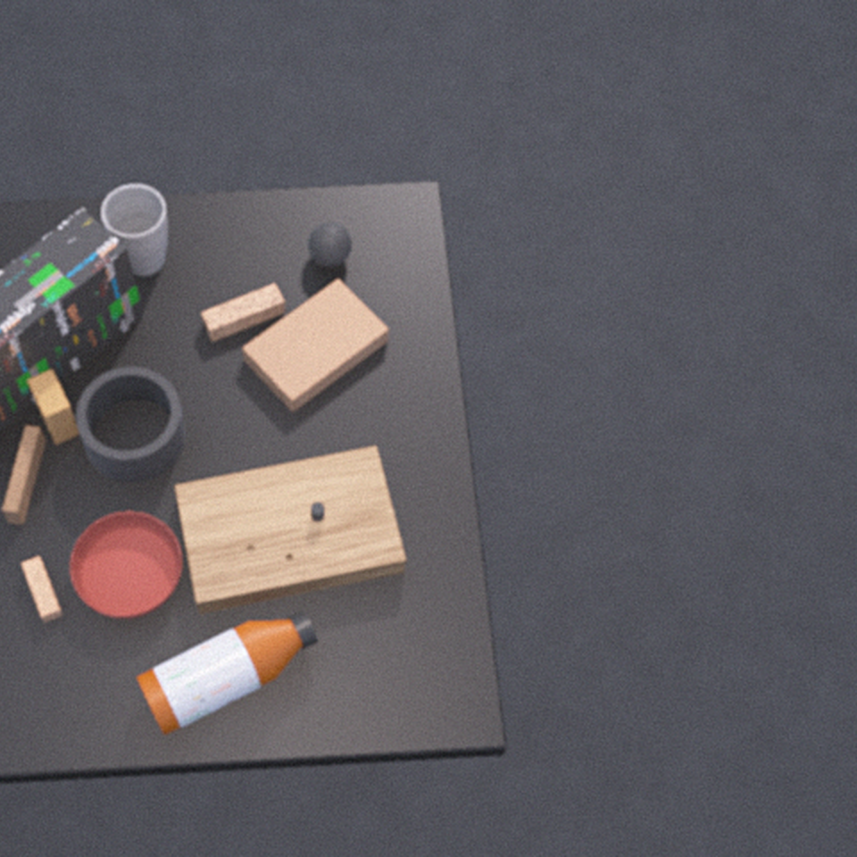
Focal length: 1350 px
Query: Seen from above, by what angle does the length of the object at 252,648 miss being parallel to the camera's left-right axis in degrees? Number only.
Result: 30
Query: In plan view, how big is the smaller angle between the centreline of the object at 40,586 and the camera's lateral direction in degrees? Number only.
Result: 64
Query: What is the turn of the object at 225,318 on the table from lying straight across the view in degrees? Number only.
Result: 27
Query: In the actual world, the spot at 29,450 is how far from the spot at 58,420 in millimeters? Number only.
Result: 37
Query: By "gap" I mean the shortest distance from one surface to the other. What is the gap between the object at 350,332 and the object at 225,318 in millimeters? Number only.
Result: 15
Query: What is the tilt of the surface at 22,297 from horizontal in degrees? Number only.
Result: 0
